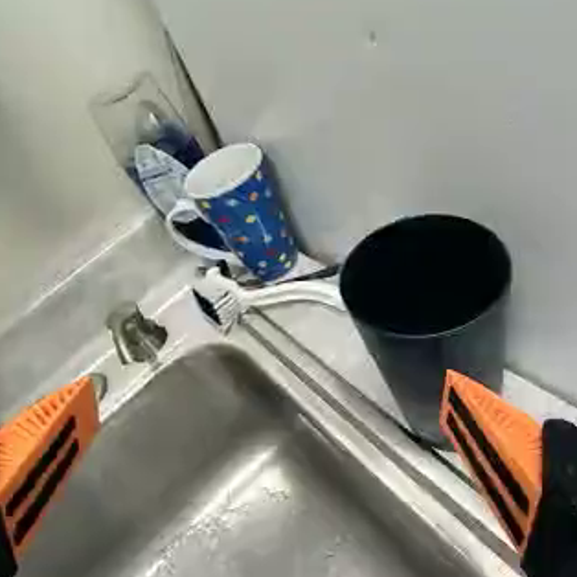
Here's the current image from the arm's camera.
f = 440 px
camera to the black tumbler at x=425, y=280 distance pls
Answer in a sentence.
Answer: The black tumbler at x=425, y=280 appears at a camera distance of 30.1 centimeters.
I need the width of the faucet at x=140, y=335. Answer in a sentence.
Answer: Edge to edge, the faucet at x=140, y=335 spans 6.5 centimeters.
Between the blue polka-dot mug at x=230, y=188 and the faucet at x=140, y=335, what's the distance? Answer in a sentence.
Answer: The segment joining the blue polka-dot mug at x=230, y=188 and the faucet at x=140, y=335 has a length of 21.0 centimeters.
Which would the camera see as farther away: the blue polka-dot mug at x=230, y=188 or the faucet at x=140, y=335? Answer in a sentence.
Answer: Of the blue polka-dot mug at x=230, y=188 and the faucet at x=140, y=335, the one with the larger depth is the faucet.
